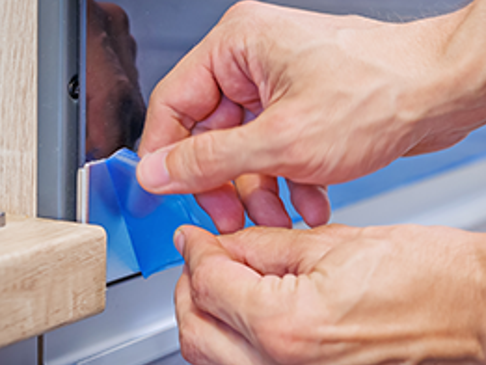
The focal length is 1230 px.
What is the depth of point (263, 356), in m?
0.46
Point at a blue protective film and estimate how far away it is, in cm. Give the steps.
Position in the image: (138, 215)
Edge pixels: (92, 162), (181, 261)
Span in the image = sqrt((181 - 92)^2 + (261 - 162)^2) = 133 px
Actual span ≈ 5.5 cm
Distance from the camera = focal length * actual span / span in the image = 1230 * 5.5 / 133 = 50.9 cm
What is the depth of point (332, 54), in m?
0.50
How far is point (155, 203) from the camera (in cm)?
52.2
